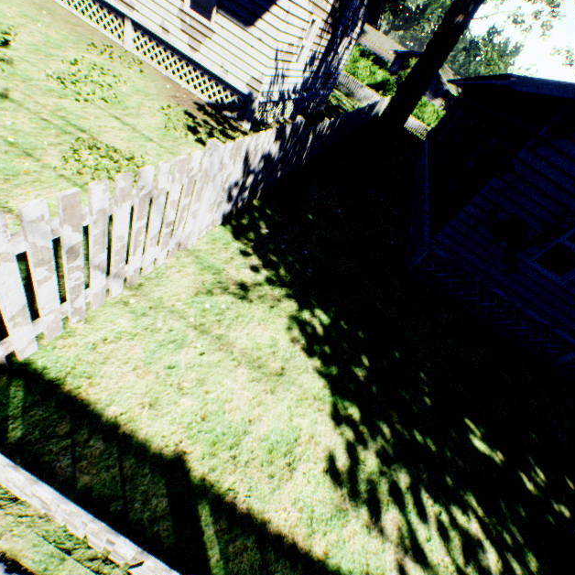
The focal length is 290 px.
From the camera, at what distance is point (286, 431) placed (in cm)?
390

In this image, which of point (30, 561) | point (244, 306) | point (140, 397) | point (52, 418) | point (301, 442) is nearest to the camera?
point (30, 561)

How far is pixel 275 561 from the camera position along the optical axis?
297 centimetres

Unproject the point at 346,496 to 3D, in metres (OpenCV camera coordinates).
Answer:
(0.74, 2.65, 3.69)

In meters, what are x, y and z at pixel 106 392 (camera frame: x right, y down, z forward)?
(-2.05, 1.19, 3.31)

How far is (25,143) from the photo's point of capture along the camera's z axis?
5.30 meters

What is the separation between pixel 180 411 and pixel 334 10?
14.2 metres

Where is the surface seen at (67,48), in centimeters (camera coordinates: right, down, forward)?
(-640, -694, 852)

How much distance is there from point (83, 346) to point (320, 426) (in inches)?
128

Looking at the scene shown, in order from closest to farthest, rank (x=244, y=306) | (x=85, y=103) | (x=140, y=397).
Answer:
(x=140, y=397)
(x=244, y=306)
(x=85, y=103)

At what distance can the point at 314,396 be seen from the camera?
444 centimetres

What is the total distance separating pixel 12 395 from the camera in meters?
2.94

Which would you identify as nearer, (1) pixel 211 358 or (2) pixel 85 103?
(1) pixel 211 358

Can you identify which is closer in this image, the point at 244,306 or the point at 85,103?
the point at 244,306

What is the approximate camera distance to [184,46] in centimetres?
959

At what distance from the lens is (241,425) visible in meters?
3.70

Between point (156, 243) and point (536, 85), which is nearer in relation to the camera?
point (156, 243)

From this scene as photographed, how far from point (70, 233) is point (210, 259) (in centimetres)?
281

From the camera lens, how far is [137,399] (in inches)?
134

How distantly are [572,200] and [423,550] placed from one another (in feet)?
24.0

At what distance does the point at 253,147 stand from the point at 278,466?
4.98m

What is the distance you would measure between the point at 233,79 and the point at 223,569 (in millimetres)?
11722

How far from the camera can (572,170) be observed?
6071mm
